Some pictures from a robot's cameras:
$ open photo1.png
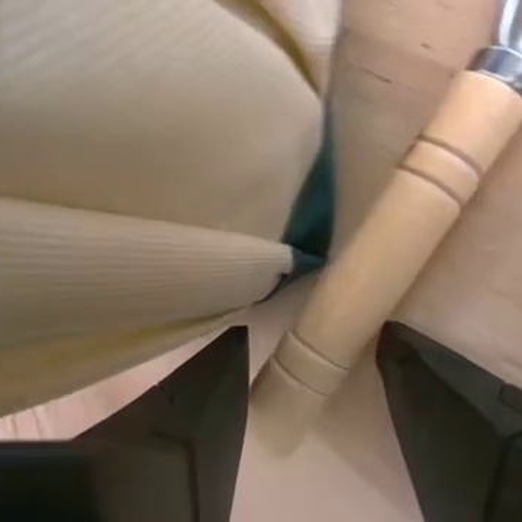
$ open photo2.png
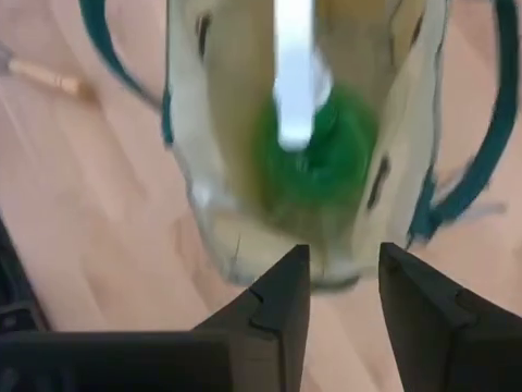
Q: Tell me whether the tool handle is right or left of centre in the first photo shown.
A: right
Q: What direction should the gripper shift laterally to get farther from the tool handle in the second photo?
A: right
